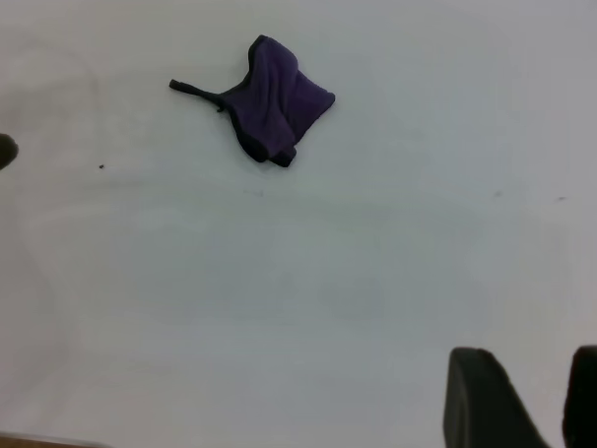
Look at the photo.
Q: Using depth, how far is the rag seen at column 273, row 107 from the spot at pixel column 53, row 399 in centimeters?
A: 32.0 cm or so.
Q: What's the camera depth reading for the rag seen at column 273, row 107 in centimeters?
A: 58.3 cm, roughly.
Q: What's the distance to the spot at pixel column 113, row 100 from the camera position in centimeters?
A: Somewhere near 59.9 cm.
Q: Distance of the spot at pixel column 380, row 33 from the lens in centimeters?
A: 66.4 cm from the camera.
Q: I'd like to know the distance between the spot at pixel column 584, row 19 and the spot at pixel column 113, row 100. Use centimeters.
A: Close to 52.9 cm.
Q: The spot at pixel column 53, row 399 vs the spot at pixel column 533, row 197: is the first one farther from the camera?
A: no
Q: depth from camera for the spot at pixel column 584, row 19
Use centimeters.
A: About 69.1 cm from the camera.
